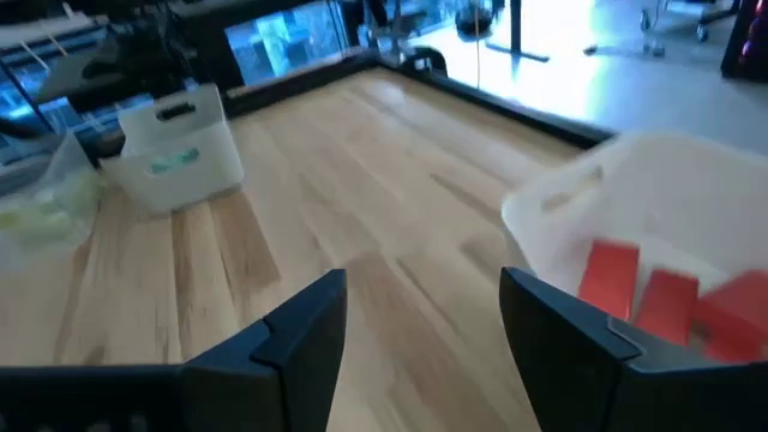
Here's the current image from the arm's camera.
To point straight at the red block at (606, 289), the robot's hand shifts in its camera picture down.
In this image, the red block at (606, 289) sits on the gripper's right.
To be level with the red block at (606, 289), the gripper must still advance 11.4 cm.
